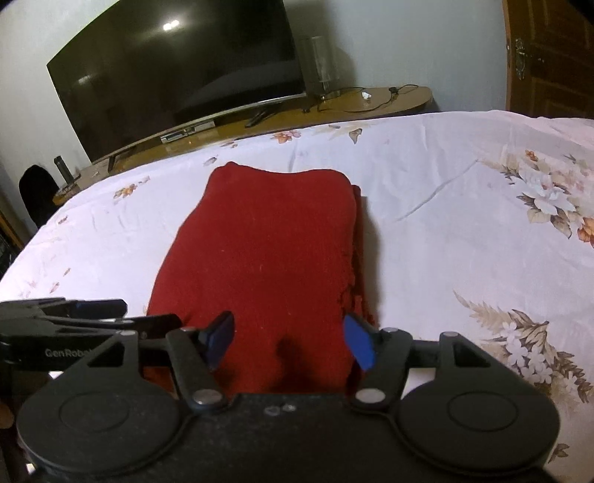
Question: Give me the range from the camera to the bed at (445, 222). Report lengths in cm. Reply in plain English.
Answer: The bed at (445, 222) sits about 27.7 cm away.

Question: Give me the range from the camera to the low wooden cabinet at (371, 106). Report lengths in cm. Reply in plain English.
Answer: The low wooden cabinet at (371, 106) sits about 82.5 cm away.

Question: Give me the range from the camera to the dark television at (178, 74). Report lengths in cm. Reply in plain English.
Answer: The dark television at (178, 74) sits about 84.1 cm away.

